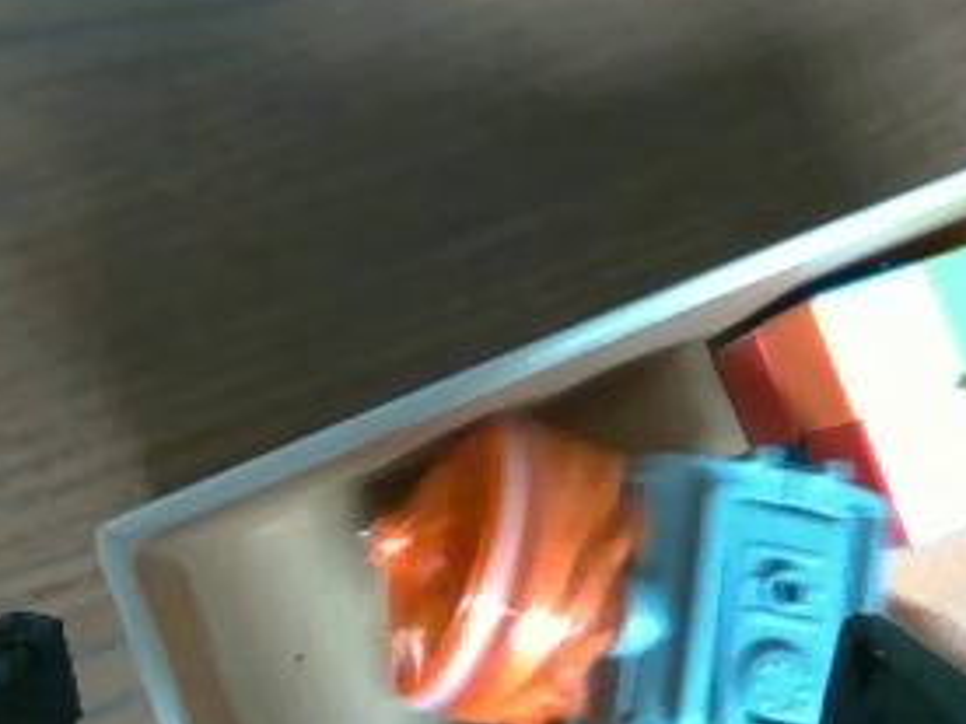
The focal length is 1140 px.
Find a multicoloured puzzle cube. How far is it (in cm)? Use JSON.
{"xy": [915, 375], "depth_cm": 21.4}
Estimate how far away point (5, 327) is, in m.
0.245
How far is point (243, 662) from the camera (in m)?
0.233
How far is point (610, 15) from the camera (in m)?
0.288
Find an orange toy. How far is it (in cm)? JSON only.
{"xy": [502, 554], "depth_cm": 18.5}
